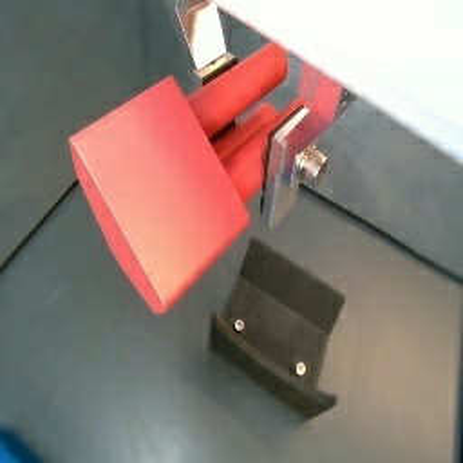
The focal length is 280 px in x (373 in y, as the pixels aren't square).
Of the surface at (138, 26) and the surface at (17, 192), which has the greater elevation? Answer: the surface at (138, 26)
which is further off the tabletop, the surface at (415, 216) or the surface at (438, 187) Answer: the surface at (438, 187)
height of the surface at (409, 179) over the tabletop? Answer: 2.0 inches
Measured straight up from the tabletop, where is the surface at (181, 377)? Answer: 0.0 inches
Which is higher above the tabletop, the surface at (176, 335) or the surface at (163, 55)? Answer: the surface at (163, 55)
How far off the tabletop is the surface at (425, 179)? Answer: 2.2 inches
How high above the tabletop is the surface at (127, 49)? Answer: 2.2 inches
